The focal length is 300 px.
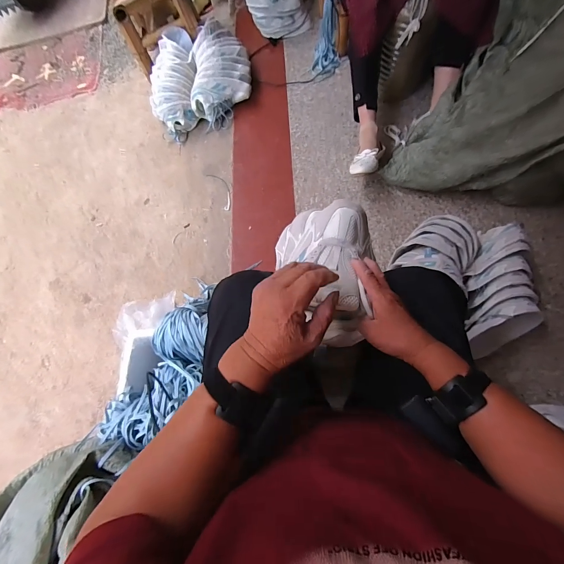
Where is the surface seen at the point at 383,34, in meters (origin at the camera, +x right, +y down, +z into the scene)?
(0.304, -0.742, 0.899)

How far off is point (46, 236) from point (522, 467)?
1.42m

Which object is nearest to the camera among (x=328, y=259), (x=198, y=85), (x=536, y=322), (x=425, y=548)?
(x=425, y=548)

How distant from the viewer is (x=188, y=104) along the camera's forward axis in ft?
3.63

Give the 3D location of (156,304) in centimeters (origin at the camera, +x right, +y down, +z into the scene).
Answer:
(-33.8, 6.2, 80.8)

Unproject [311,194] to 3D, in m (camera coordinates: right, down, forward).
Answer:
(0.102, -0.296, 1.020)

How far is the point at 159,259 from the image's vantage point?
1.03 metres

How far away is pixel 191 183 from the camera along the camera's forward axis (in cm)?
110.9

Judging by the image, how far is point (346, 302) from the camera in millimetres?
382

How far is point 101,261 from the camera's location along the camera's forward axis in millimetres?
1067

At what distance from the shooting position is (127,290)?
1.02m

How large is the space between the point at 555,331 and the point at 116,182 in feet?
4.96

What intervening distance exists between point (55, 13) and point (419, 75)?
185.9 centimetres

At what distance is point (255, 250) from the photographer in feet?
3.18

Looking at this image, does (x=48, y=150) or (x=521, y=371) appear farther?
(x=48, y=150)

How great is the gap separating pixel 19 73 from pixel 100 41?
429mm

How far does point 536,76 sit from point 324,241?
866 millimetres

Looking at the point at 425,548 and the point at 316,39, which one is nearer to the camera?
the point at 425,548

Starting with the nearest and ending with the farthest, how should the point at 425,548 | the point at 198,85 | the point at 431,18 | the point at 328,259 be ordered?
the point at 425,548, the point at 328,259, the point at 431,18, the point at 198,85

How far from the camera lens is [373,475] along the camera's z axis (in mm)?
267

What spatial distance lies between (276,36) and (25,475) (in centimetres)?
166.4

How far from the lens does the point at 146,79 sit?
4.343 ft

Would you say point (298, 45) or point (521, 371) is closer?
point (521, 371)
